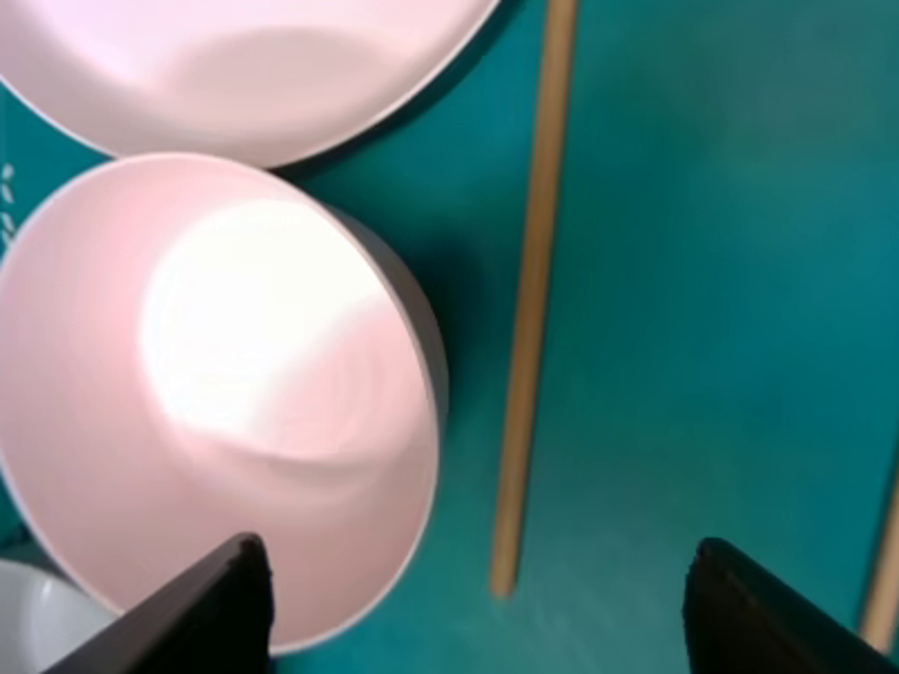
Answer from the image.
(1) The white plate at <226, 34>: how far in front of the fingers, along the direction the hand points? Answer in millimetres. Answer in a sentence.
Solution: The along-axis distance from the fingertips to the white plate at <226, 34> works out to 140 mm.
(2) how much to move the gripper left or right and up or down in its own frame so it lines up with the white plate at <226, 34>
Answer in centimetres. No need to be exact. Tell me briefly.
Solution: Move 7 cm to the left and 6 cm up.
